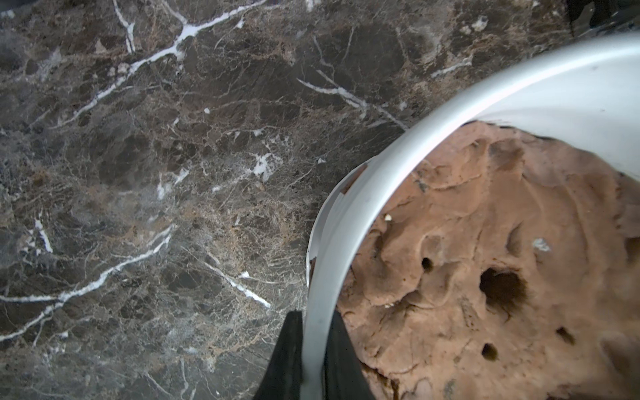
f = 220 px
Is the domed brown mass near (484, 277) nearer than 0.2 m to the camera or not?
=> yes
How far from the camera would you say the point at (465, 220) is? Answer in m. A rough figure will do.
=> 0.10
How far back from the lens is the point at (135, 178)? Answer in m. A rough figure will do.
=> 0.25
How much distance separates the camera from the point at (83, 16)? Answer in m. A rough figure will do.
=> 0.25
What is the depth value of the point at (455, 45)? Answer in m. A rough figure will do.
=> 0.23
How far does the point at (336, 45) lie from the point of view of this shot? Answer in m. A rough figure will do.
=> 0.24
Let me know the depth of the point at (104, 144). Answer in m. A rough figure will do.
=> 0.25
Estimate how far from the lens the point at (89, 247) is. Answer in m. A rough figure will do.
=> 0.25
